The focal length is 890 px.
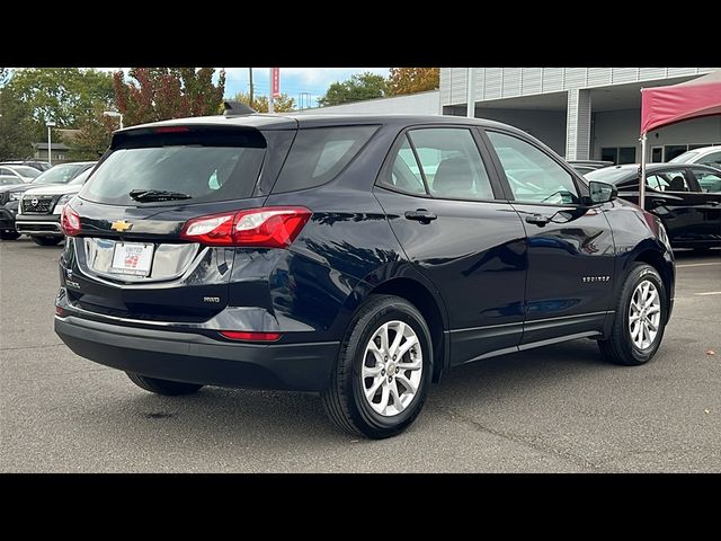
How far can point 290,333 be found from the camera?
14.1 ft

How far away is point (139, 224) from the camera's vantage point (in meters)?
4.46

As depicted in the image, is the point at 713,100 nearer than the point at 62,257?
No

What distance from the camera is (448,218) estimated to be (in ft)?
16.5

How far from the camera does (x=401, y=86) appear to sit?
247 ft

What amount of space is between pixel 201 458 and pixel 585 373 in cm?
305

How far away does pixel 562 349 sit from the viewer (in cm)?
715

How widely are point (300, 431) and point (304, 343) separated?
2.53 feet

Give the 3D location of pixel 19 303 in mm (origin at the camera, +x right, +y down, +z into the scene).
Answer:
(-3711, 362, 9734)

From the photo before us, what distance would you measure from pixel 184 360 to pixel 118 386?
1.87m

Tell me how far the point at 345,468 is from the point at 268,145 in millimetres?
1633

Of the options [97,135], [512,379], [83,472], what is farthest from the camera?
[97,135]

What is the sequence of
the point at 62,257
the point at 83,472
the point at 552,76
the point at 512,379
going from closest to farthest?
1. the point at 83,472
2. the point at 62,257
3. the point at 512,379
4. the point at 552,76

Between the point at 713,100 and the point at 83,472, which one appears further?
the point at 713,100

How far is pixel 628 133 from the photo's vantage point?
39844 millimetres

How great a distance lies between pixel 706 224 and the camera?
14.3 meters

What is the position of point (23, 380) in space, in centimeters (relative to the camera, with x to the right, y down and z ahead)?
(-230, 75, 610)

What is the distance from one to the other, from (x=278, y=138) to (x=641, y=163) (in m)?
10.0

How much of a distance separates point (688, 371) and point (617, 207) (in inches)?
50.1

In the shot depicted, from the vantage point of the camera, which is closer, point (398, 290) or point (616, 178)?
point (398, 290)

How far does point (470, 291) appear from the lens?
5.12 meters

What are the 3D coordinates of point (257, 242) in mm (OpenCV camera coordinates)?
(-490, -131, 4246)

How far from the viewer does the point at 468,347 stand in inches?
204
